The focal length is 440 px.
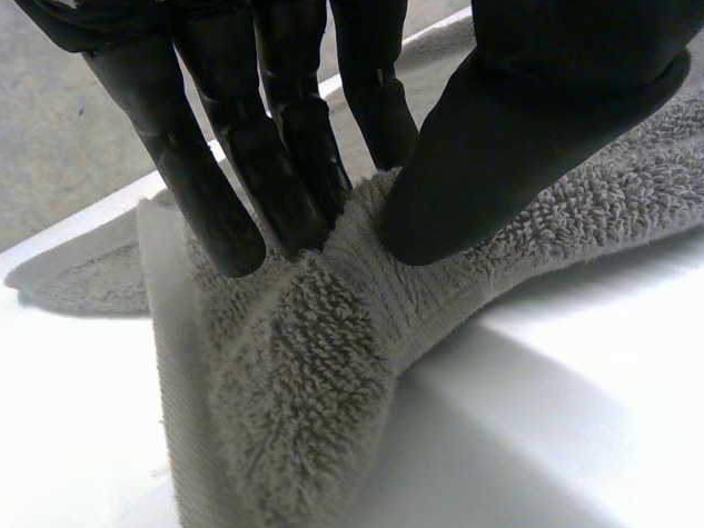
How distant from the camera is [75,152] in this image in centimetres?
54.3

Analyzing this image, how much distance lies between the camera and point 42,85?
0.509 metres

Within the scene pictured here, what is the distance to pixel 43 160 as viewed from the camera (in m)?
0.529

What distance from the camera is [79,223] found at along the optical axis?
19.94 inches

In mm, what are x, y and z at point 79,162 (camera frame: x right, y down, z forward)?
(-343, -128, 548)

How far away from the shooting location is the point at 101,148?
0.556 meters

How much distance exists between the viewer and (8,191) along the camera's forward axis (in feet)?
1.706

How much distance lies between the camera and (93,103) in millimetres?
539

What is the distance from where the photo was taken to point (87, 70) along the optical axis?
1.727ft

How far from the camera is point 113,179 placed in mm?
573
